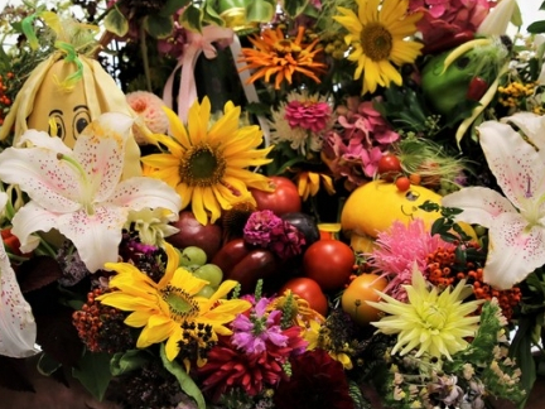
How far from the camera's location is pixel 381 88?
1.12m

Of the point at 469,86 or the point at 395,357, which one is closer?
the point at 395,357

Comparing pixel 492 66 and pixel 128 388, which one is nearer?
pixel 128 388

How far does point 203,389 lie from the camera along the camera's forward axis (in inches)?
33.9

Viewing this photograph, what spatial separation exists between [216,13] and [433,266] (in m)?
0.41

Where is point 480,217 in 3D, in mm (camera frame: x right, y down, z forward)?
(200, 12, 881)

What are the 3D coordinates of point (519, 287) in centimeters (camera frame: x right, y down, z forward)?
(25, 8, 94)

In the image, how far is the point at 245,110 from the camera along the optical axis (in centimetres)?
110

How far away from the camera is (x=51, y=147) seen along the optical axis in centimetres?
87

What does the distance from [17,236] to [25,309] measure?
7cm

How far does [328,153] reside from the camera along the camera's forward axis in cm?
107

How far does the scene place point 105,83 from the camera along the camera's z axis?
100 centimetres

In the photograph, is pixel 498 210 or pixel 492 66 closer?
pixel 498 210

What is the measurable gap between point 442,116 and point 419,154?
8 cm

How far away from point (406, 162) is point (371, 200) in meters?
0.08

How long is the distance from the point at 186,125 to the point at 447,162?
31 cm

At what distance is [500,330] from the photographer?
883mm

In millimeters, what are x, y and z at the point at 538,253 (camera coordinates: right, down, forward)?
(250, 45, 865)

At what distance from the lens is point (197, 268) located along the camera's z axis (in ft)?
2.99

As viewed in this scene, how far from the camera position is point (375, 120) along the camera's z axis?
1.06m

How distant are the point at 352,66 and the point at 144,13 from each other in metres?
0.26
